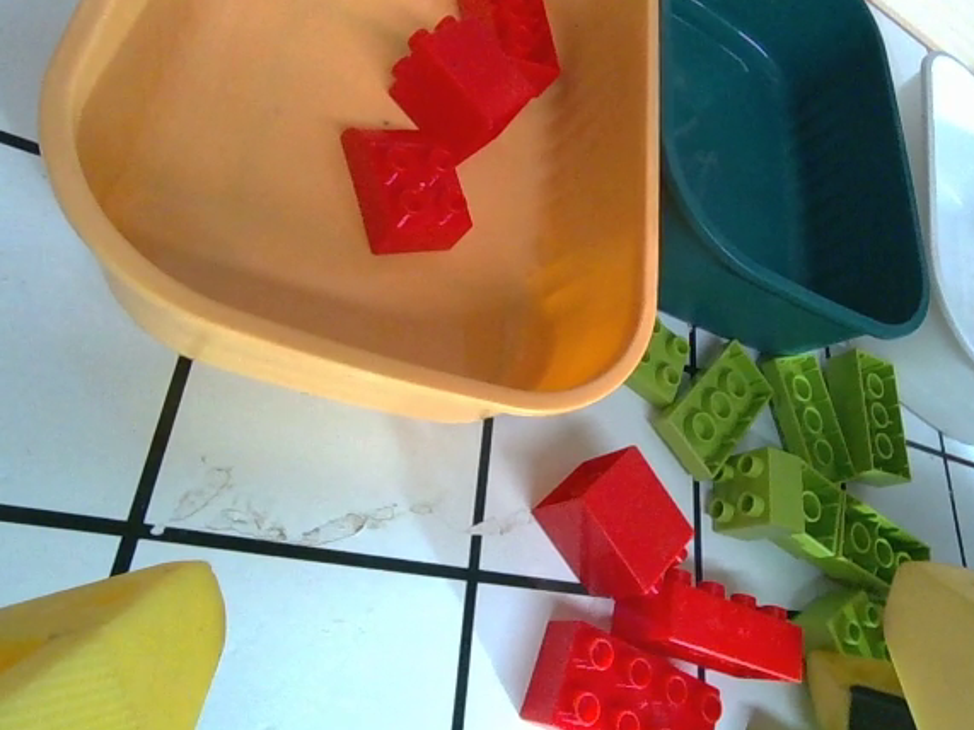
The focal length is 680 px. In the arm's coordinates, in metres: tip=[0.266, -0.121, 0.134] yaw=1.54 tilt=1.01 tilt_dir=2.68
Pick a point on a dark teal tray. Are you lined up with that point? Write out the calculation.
Dark teal tray: at (783, 159)
Going straight down, the gripper lands at: (306, 620)
Error right in the image ≈ 0.239 m
Error up in the image ≈ 0.259 m
Image right, in the arm's axes = (cos(yaw), sin(yaw)) = (cos(1.54), sin(1.54)) = (0.031, 1.000)
Image up, in the arm's axes = (-sin(yaw), cos(yaw)) = (-1.000, 0.031)
Move = error right × image right + error up × image up = 0.239 × (0.031, 1.000) + 0.259 × (-1.000, 0.031) = (-0.252, 0.247) m
New position = tip + move = (0.266, -0.121) + (-0.252, 0.247) = (0.014, 0.126) m
Length of the move = √((-0.252)² + 0.247²) = 0.353 m
Lined up (within 0.02 m)? 0.353 ≥ 0.02, so no
